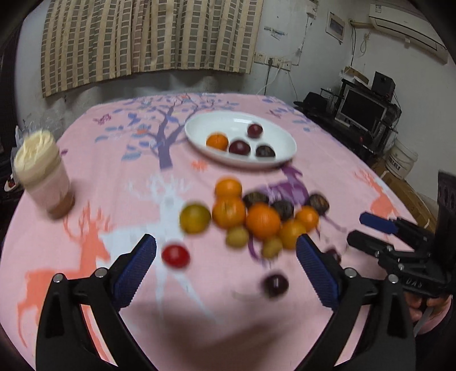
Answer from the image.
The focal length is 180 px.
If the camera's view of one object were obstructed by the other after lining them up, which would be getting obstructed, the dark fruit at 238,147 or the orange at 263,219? the dark fruit
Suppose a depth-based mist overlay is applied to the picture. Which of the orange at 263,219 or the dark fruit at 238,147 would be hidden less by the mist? the orange
